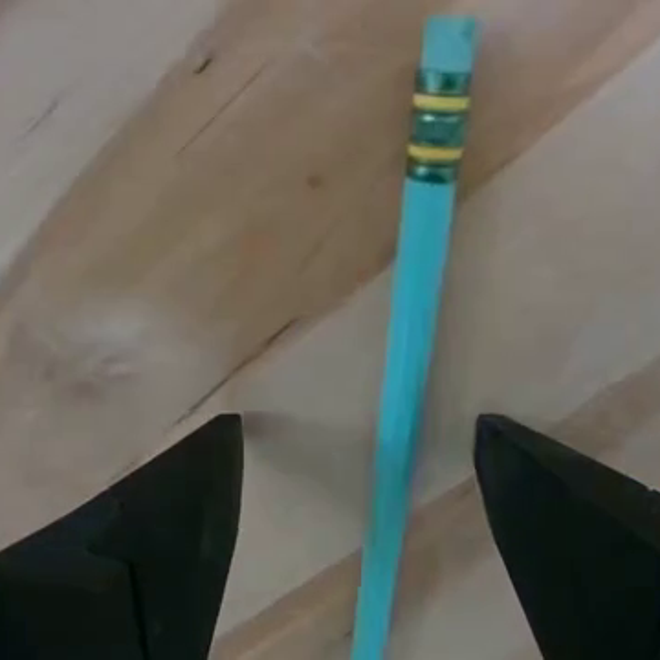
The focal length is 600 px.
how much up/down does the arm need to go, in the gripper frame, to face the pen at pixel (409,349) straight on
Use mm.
16 mm up
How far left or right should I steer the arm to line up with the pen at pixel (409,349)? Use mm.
9 mm right
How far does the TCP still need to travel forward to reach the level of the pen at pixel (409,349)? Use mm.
5 mm
